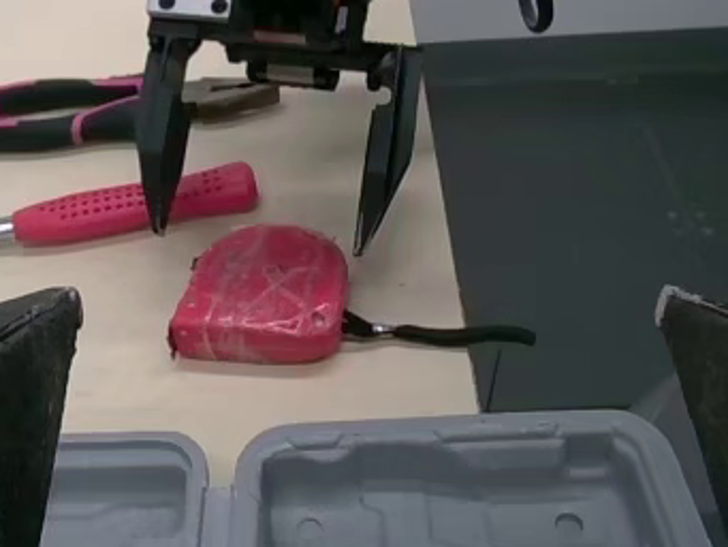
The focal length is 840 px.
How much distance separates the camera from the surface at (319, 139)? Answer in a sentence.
I'd say 38.7 cm.
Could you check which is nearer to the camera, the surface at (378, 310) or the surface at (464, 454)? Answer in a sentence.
It's the surface at (464, 454).
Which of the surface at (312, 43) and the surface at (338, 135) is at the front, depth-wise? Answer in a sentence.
The closer one is the surface at (312, 43).
